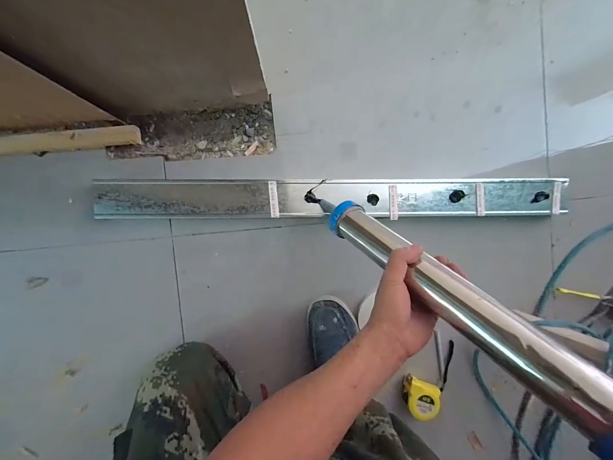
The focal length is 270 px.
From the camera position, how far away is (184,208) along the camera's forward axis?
0.52 meters

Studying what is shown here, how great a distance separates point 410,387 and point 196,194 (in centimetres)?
57.6

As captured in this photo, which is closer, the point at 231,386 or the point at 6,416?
the point at 231,386

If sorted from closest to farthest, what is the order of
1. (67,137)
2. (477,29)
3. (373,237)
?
1. (373,237)
2. (67,137)
3. (477,29)

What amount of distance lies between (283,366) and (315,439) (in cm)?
27.5

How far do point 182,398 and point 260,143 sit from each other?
1.543ft

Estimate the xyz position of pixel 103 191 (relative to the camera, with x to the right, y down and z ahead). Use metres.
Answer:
(-0.375, -0.070, 0.500)

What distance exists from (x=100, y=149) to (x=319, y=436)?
61.8 cm

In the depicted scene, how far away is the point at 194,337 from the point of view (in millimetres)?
554

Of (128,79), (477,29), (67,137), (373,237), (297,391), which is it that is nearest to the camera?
(297,391)

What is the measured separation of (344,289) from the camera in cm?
53.3

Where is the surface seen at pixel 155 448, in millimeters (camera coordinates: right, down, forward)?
(-209, 302, 374)

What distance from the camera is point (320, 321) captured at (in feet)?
1.73

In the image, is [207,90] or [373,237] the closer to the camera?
[373,237]

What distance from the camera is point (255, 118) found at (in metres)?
0.56

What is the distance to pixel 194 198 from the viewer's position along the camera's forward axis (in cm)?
50.9

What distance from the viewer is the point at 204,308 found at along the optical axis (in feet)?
1.83

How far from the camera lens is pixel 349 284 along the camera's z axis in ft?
1.74

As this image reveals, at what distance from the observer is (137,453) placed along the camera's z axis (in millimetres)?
373

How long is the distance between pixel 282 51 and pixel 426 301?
519 millimetres

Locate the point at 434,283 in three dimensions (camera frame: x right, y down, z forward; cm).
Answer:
(14.9, 6.2, 31.6)

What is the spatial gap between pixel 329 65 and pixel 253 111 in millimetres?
176

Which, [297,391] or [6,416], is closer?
[297,391]
